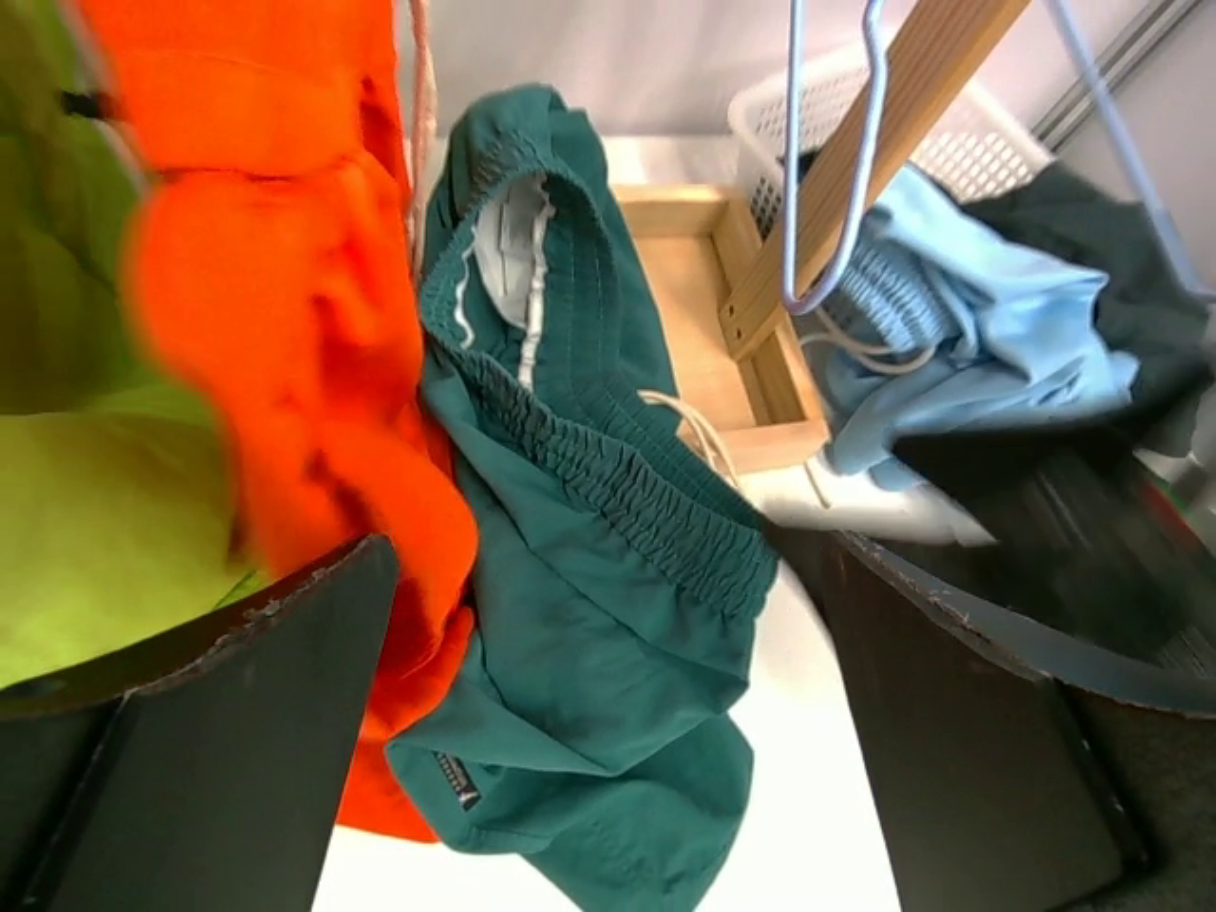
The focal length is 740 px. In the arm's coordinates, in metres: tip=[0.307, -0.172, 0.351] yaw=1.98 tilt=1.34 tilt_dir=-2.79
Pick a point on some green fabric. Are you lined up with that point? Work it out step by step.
Green fabric: at (622, 574)
Where the gripper would land if lowered vertically: (504, 698)
Gap right in the image ≈ 0.058 m
Gap up in the image ≈ 0.063 m
Image right, in the arm's axes = (cos(yaw), sin(yaw)) = (cos(1.98), sin(1.98)) = (-0.398, 0.917)
Image up, in the arm's axes = (-sin(yaw), cos(yaw)) = (-0.917, -0.398)
Move = gap right × image right + gap up × image up = 0.058 × (-0.398, 0.917) + 0.063 × (-0.917, -0.398) = (-0.081, 0.028) m
Target = tip + move = (0.307, -0.172) + (-0.081, 0.028) = (0.226, -0.144) m
Length of the move = √((-0.081)² + 0.028²) = 0.086 m
Lined up (within 0.02 m)? 0.086 ≥ 0.02, so no
